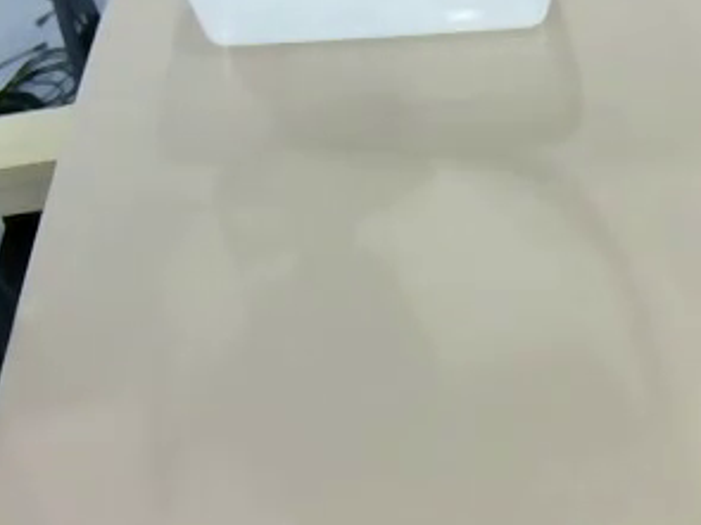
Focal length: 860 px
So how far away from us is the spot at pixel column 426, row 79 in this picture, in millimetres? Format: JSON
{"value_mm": 684}

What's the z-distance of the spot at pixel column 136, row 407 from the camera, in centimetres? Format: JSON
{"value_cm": 54}

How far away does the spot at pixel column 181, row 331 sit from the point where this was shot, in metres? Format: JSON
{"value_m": 0.57}

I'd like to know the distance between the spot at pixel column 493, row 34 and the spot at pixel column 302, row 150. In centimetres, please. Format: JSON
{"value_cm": 20}

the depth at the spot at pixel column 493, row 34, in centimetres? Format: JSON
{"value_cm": 71}

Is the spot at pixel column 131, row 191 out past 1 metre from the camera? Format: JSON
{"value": false}

